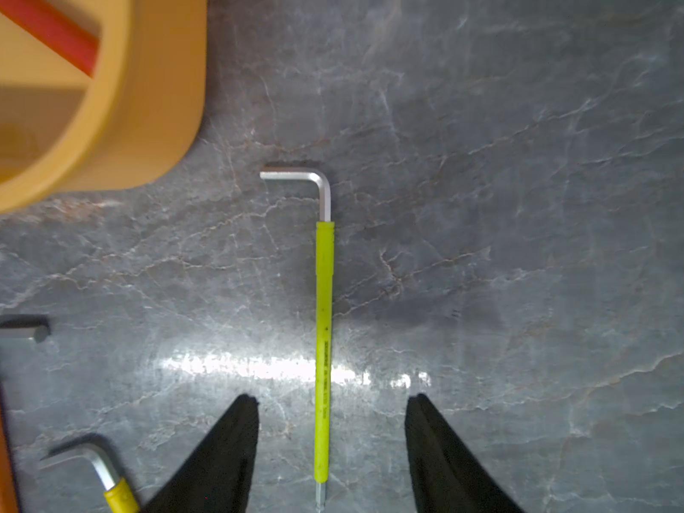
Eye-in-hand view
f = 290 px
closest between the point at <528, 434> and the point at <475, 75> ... point at <475, 75>
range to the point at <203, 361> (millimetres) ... 142
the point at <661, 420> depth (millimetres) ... 151
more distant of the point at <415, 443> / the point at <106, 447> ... point at <106, 447>
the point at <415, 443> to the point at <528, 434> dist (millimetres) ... 99
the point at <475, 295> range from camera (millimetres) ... 141
